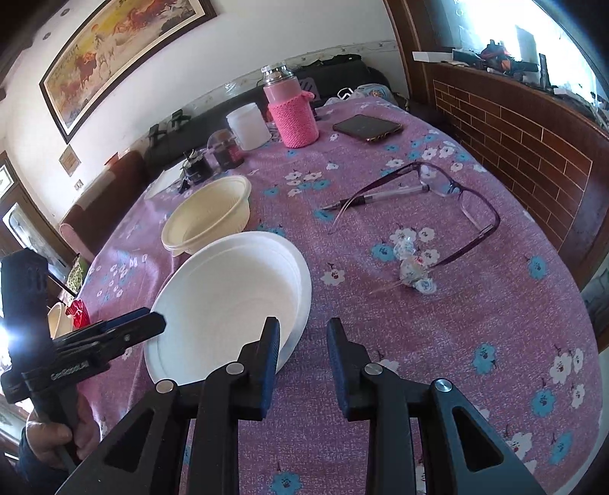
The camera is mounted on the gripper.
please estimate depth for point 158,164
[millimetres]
1435 millimetres
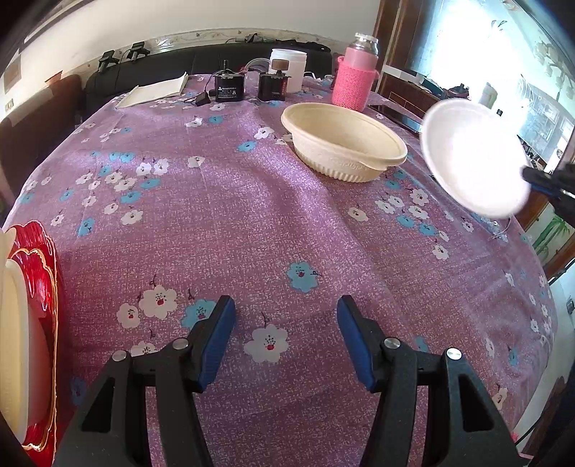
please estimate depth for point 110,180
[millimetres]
182 millimetres
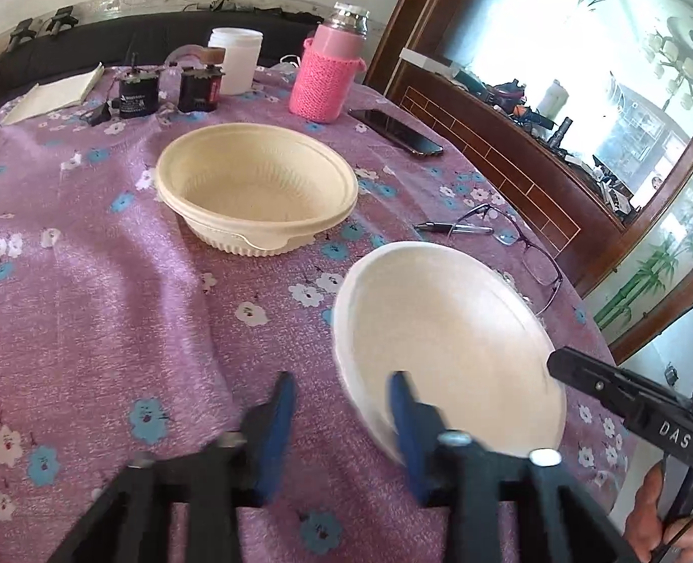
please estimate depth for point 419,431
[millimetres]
81 millimetres
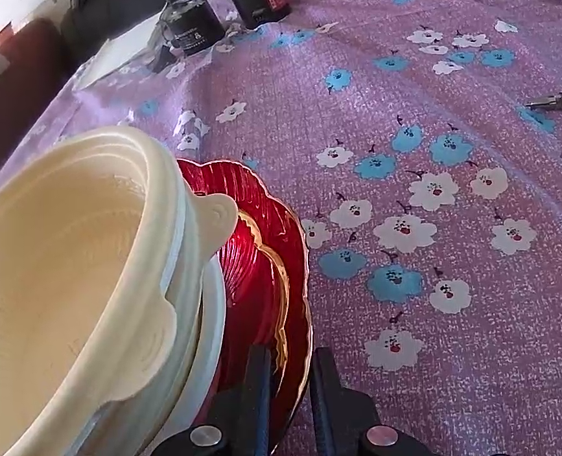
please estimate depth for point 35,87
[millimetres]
1444 millimetres
